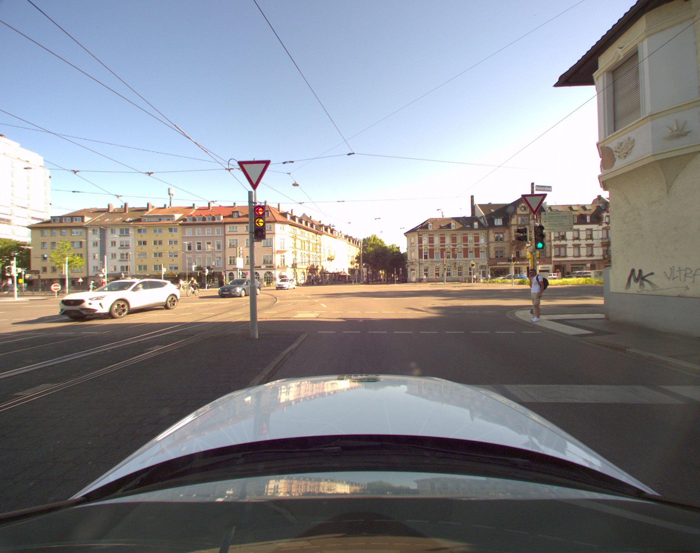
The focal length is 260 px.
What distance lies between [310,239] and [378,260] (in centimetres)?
1930

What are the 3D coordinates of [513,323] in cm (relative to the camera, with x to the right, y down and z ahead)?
(495, 148, 819)

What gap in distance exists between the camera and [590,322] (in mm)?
7516

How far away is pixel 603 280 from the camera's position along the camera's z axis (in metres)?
7.69

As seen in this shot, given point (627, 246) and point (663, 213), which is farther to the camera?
point (627, 246)

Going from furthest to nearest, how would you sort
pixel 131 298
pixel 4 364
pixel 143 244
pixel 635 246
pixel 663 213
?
pixel 143 244 → pixel 131 298 → pixel 635 246 → pixel 663 213 → pixel 4 364

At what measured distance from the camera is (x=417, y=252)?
189ft

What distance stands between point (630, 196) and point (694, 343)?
3898 millimetres

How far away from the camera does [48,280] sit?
58.8m

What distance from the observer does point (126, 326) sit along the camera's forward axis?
27.3 feet

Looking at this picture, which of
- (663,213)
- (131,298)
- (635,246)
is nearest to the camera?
(663,213)

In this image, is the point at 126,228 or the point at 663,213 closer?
the point at 663,213

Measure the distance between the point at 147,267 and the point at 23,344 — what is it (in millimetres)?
65097

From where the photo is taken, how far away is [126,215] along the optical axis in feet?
203

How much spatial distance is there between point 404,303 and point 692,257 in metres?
9.68

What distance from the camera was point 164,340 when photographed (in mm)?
6109

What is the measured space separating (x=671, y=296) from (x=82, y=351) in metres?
13.0

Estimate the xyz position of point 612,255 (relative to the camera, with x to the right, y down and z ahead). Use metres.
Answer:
(7.37, -0.54, 7.50)

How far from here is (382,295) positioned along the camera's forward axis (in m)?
19.3

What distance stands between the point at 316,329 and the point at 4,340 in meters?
7.85

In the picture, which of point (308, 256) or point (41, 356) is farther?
point (308, 256)

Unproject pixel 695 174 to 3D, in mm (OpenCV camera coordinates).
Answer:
(7294, -2119, 5614)

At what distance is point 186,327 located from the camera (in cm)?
770
